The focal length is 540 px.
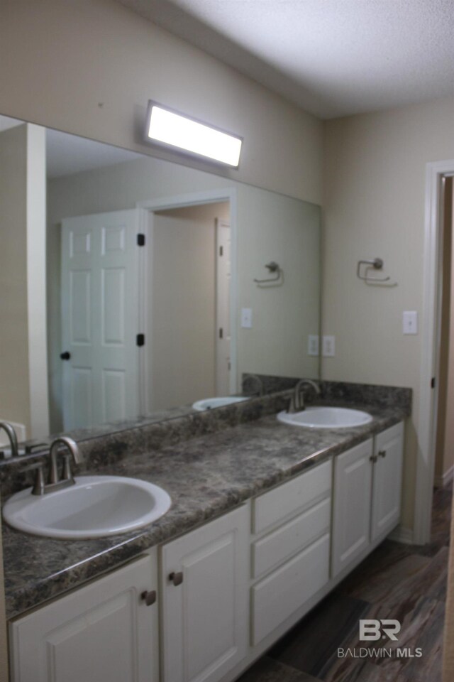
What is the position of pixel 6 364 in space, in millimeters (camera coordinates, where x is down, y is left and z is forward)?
(68, 631, 1529)

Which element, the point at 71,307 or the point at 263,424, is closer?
the point at 71,307

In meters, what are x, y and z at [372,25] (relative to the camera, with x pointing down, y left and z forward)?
(-1.11, -0.51, 1.89)

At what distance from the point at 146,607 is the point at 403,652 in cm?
123

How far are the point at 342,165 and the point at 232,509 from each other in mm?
2118

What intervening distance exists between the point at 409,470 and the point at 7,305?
2.26 meters

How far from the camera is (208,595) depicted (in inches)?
60.2

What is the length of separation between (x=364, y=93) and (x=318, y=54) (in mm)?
531

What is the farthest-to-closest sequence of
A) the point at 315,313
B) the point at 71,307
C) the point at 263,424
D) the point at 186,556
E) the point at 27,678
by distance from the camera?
the point at 315,313
the point at 263,424
the point at 71,307
the point at 186,556
the point at 27,678

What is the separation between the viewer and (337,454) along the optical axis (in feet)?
7.18

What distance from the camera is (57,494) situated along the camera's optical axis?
150 centimetres

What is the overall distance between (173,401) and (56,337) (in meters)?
0.64

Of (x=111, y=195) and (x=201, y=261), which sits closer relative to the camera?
(x=111, y=195)

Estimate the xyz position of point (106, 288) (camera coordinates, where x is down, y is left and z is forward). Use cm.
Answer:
(-19, 42, 188)

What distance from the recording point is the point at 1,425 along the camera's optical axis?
59.7 inches

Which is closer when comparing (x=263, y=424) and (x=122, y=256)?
(x=122, y=256)

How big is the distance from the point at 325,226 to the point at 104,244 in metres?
1.59

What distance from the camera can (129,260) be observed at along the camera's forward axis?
6.45 ft

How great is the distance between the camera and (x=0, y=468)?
1.50 m

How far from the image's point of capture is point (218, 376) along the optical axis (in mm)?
2424

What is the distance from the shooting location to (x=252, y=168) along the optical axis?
2.49 meters

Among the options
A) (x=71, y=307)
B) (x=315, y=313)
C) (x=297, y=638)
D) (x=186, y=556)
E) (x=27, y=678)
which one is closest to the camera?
(x=27, y=678)

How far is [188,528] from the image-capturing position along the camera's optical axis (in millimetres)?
1418
